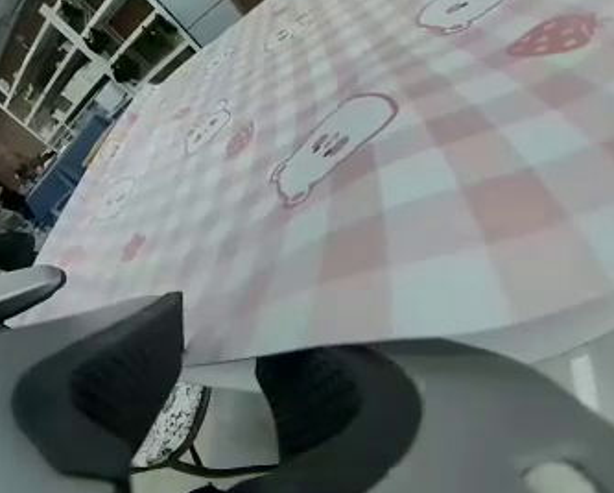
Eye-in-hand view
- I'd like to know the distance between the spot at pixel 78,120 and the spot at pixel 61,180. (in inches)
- 82.0in
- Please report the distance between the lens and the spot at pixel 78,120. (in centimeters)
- 250.0cm
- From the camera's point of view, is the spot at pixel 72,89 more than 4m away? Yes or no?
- No
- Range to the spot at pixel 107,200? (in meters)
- 0.330m
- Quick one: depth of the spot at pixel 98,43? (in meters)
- 1.741m
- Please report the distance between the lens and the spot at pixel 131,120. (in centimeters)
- 52.1cm
